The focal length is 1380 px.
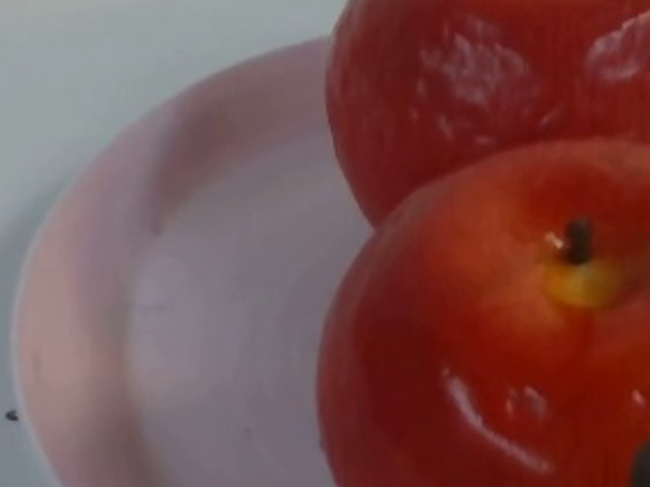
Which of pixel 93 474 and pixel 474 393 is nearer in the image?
pixel 474 393

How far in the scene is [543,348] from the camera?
19.9 centimetres

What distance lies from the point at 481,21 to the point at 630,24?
25 millimetres

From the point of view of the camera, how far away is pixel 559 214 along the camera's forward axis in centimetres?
21.4

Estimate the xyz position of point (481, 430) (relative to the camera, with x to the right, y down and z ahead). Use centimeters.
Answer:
(2.2, 2.6, 19.7)

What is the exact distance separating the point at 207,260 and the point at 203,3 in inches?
4.40

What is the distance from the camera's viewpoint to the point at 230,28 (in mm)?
385

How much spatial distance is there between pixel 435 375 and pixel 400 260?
21mm

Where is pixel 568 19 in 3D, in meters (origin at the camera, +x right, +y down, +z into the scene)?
(0.042, -0.039, 0.244)

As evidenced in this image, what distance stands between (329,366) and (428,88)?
0.06 metres

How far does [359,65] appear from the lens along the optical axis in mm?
259

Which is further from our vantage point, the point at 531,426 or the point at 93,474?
the point at 93,474

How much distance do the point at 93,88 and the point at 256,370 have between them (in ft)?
0.38

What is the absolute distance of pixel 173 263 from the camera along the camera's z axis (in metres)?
0.31

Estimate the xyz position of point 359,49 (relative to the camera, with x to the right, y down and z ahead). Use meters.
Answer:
(0.006, -0.036, 0.259)

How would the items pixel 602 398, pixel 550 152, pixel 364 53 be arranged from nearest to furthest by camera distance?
pixel 602 398 → pixel 550 152 → pixel 364 53

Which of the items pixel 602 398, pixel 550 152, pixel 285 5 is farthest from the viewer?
pixel 285 5

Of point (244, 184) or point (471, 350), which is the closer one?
point (471, 350)

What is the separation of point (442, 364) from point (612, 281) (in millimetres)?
28

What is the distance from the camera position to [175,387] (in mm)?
284

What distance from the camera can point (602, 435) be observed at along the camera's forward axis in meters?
0.19

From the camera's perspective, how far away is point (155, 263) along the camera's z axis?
0.31 meters

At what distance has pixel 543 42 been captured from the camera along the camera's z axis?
0.24 metres
